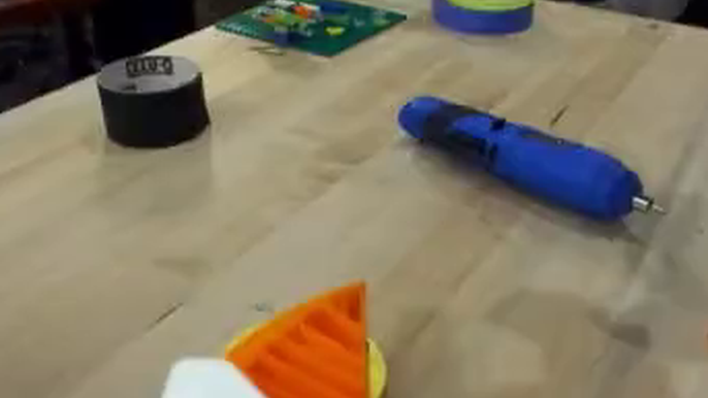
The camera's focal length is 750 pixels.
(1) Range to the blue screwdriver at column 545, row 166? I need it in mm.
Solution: 538
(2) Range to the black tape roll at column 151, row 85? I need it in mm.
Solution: 612
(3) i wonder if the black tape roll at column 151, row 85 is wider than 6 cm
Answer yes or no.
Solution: Yes.
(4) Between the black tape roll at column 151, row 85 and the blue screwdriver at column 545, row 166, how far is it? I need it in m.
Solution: 0.321
